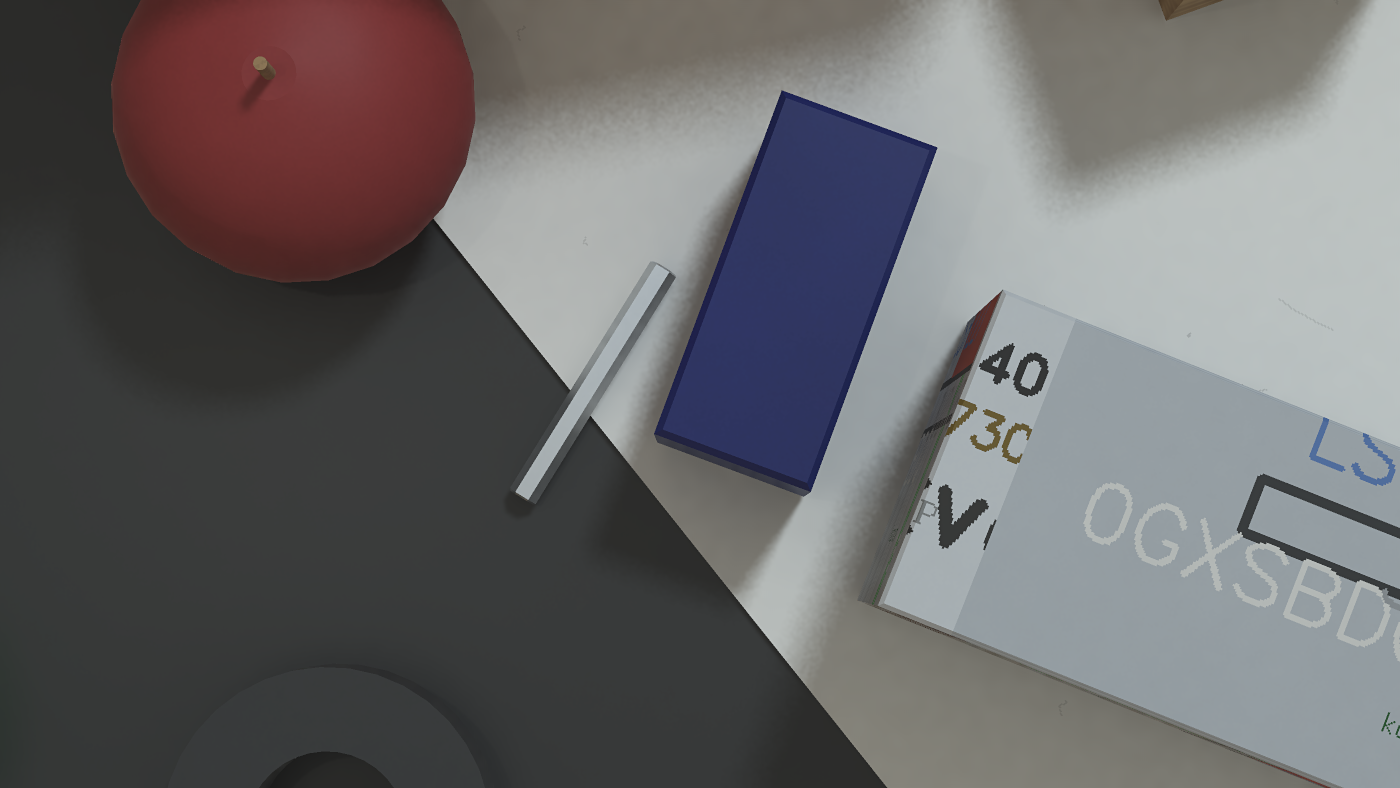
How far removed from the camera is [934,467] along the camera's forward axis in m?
0.502

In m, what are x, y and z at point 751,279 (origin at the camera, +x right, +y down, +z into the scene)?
(0.010, -0.022, 0.533)

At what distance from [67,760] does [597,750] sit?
0.108 metres

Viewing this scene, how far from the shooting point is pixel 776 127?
535mm

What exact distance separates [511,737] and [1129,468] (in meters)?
0.146

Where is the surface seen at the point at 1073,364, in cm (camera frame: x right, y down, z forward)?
(6.7, -0.5, 50.3)

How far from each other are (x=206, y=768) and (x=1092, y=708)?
178mm

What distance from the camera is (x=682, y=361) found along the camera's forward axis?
53.3 cm

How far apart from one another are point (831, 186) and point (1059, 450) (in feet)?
0.234

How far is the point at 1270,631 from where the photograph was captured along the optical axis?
1.639 ft

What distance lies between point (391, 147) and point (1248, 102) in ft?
0.591

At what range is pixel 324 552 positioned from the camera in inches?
22.54

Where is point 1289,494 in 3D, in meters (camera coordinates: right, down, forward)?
(0.106, 0.018, 0.501)

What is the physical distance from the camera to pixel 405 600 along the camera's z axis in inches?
22.52

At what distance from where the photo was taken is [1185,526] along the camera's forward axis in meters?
0.501

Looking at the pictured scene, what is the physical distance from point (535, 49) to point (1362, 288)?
177mm

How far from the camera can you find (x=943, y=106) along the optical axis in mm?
576

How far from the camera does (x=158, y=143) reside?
51.9cm
